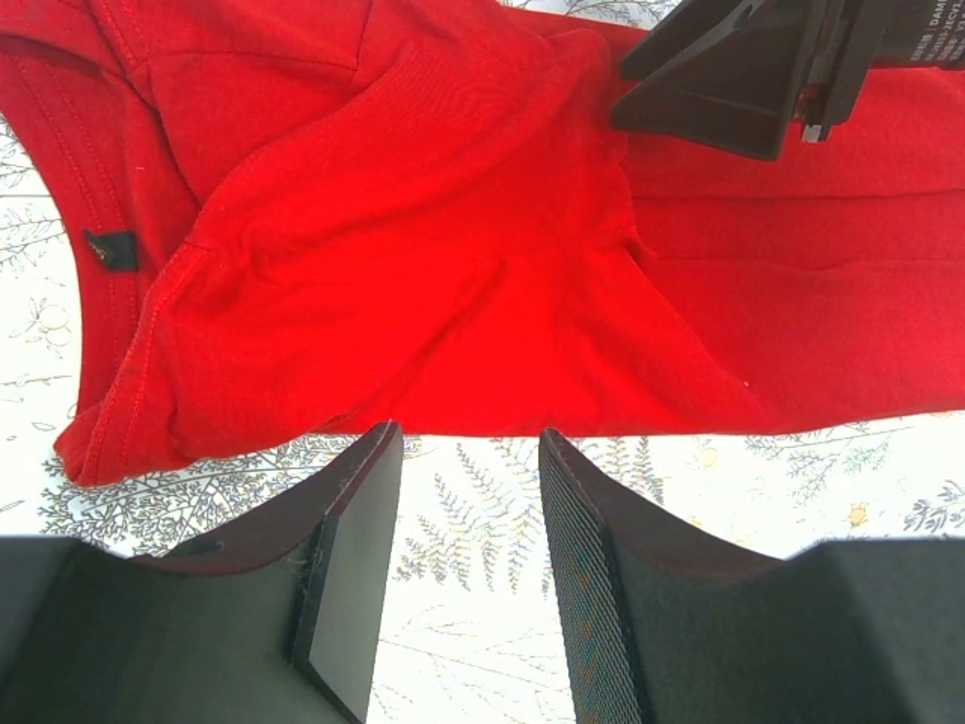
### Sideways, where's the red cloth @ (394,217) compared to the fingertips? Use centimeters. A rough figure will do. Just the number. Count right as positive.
-3

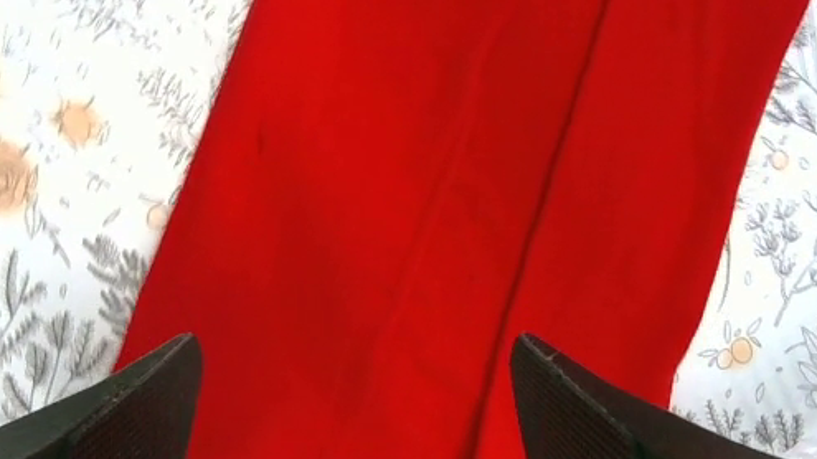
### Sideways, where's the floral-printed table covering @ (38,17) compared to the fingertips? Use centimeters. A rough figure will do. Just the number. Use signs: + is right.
-13

